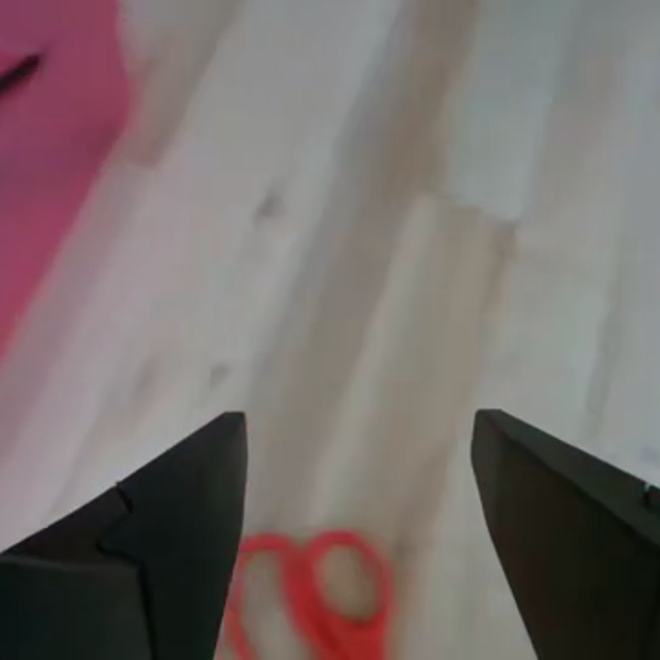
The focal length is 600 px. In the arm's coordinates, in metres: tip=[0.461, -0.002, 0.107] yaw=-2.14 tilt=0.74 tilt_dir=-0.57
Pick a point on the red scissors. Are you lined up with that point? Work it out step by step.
Red scissors: pixel (345, 633)
Where the gripper would land if it went straight down: (346, 510)
Error right in the image: about -0.001 m
Error up in the image: about -0.040 m
Image right, in the arm's axes = (cos(yaw), sin(yaw)) = (cos(-2.14), sin(-2.14)) = (-0.539, -0.842)
Image up, in the arm's axes = (-sin(yaw), cos(yaw)) = (0.842, -0.539)
Move = error right * image right + error up * image up = -0.001 * (-0.539, -0.842) + (-0.040) * (0.842, -0.539) = (-0.033, 0.022) m
Target = tip + move = (0.461, -0.002) + (-0.033, 0.022) = (0.428, 0.020) m
Length of the move = sqrt((-0.033)^2 + 0.022^2) = 0.040 m
Lined up (within 0.02 m)? 0.040 >= 0.02, so no
